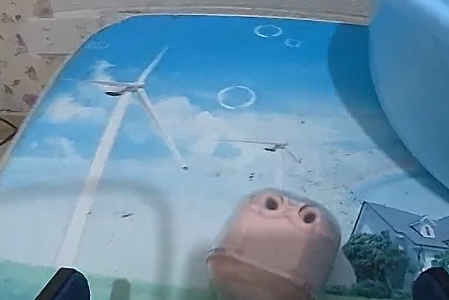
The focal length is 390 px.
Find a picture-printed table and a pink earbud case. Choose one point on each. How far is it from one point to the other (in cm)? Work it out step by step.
Picture-printed table: pixel (190, 122), depth ≈ 20.3 cm
Pink earbud case: pixel (273, 259), depth ≈ 12.1 cm
Gap in the image plane ≈ 6.5 cm
Depth gap = 20.3 - 12.1 = 8.2 cm
Straight-line distance = √(gap in the image plane² + depth gap²) = √(6.5² + 8.2²) = 10.5 cm
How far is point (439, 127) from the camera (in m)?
0.145
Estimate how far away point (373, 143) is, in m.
0.197
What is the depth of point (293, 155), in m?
0.189
